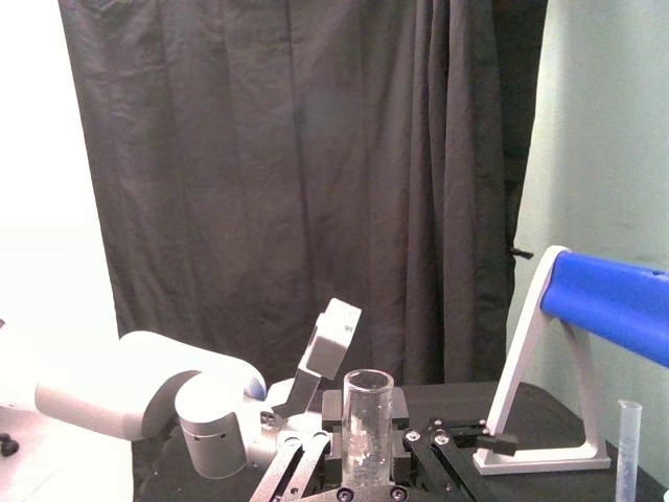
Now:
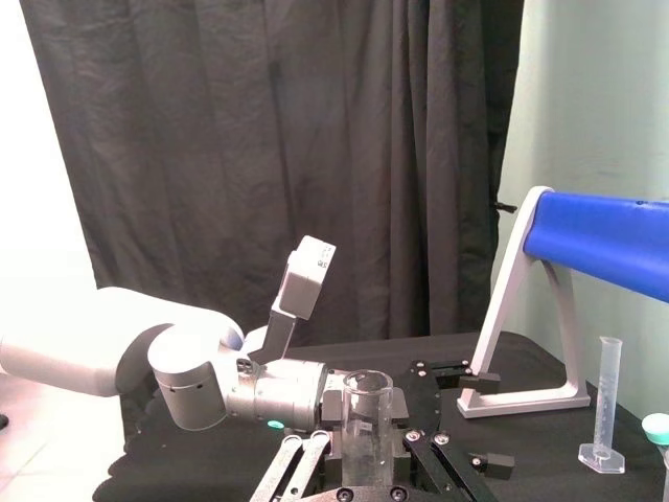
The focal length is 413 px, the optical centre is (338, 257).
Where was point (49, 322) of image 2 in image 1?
[82, 365]
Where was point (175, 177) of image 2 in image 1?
[198, 213]
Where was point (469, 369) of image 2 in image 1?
[486, 429]
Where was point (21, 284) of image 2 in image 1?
[43, 311]
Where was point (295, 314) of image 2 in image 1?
[320, 373]
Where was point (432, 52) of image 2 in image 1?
[451, 107]
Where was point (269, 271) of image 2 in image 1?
[285, 309]
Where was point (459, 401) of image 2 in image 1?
[475, 456]
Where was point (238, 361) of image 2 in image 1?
[262, 413]
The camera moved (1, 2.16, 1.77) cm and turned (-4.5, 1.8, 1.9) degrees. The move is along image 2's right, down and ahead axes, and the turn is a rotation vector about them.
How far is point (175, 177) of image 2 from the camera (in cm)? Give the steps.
Match in image 1: (198, 213)
Lens distortion: small
Without the rotation = (198, 213) rotated by (4.5, -1.8, -1.9) degrees = (180, 184)
Disparity in y = 184 - 177 = 7 px, too small to triangulate
Depth by eye ≈ 121.2 cm
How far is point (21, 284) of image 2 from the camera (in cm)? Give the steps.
Match in image 1: (43, 311)
Lens distortion: small
Without the rotation = (43, 311) rotated by (4.5, -1.8, -1.9) degrees = (27, 289)
Disparity in x = 27 - 21 = 6 px, too small to triangulate
Depth by eye ≈ 150.5 cm
